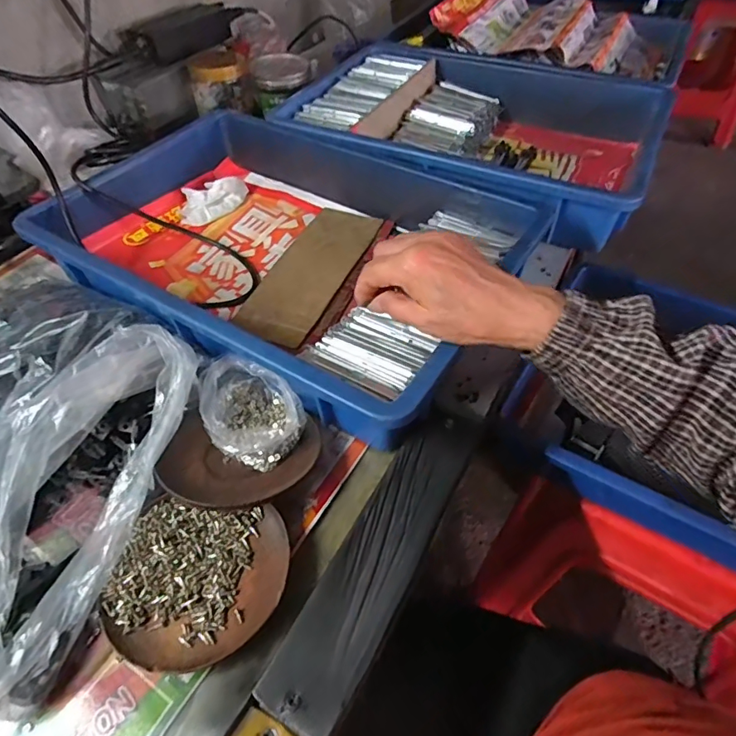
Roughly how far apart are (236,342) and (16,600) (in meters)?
0.209

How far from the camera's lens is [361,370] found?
15.14 inches

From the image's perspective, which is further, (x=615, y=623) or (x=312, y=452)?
(x=615, y=623)

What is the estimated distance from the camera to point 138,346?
1.198 feet

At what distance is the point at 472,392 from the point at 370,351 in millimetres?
93

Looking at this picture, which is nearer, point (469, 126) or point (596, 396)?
point (596, 396)

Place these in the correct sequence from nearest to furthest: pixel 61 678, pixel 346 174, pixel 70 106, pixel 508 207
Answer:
pixel 61 678 → pixel 508 207 → pixel 346 174 → pixel 70 106

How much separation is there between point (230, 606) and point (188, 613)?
0.084ft

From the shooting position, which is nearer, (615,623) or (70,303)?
(70,303)

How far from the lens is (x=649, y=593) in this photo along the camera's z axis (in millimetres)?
511

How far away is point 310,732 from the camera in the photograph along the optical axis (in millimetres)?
263

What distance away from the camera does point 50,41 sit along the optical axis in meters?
0.578

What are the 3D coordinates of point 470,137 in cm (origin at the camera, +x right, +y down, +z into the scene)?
(13.5, -30.3, 64.2)

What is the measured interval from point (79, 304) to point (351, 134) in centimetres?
34.5

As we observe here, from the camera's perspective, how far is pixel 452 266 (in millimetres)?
314

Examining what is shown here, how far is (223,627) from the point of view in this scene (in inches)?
11.49

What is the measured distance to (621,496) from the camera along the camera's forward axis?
436 millimetres

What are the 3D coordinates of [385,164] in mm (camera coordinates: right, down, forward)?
(19, -220, 529)

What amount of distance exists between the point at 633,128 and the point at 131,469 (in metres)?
0.728

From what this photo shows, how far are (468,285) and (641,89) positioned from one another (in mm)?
517

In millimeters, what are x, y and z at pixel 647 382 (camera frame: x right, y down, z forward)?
(163, 8, 285)

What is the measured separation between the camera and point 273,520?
32.7cm

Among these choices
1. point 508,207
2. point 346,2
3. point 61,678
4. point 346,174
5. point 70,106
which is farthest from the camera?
point 346,2
